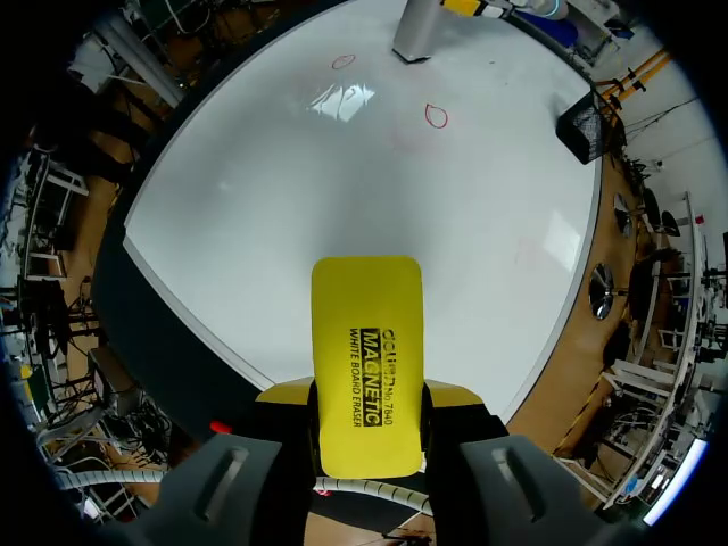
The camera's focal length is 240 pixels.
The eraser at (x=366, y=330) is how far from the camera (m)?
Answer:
0.093 meters.
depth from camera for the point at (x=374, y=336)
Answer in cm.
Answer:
9.2 centimeters.
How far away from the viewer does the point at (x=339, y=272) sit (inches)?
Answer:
4.0 inches.
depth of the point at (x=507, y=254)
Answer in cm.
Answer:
22.2 centimeters.
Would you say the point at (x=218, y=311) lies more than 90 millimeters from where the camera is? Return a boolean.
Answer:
True
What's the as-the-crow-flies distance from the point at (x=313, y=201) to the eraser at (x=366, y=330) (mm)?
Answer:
166 millimeters.
